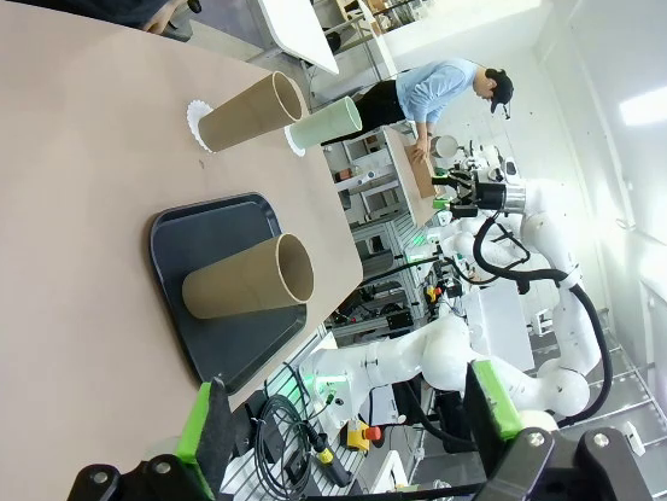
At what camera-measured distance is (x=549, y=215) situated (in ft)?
3.05

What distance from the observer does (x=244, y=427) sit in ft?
2.57

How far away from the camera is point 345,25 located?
12.108 ft

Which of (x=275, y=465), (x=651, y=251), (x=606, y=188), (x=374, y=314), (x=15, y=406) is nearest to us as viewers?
(x=15, y=406)

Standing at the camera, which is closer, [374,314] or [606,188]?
[374,314]

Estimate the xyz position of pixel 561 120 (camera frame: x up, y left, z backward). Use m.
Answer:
(1.684, -2.973, -4.977)

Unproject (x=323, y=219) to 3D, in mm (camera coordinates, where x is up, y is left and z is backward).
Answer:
(76, 23, -1062)

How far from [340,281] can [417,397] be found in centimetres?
217.2

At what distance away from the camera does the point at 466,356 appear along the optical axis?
93.8cm

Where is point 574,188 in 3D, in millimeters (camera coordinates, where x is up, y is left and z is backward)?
(800, -3158, -5079)

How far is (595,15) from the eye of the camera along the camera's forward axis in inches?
126.38

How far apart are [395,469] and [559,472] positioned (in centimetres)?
136.5

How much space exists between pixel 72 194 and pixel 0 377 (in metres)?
0.22

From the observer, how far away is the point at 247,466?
0.78m

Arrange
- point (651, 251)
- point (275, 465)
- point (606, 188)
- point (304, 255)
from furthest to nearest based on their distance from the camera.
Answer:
point (606, 188), point (651, 251), point (275, 465), point (304, 255)

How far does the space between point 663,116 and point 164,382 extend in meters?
3.81

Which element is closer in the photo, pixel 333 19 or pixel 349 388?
pixel 349 388

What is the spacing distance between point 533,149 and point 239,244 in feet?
17.80

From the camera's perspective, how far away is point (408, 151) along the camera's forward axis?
8.684 ft

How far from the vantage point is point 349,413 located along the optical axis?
1122mm

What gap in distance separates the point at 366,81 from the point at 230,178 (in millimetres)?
3504

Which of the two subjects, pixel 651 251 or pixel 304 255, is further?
pixel 651 251

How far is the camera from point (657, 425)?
318.9 cm
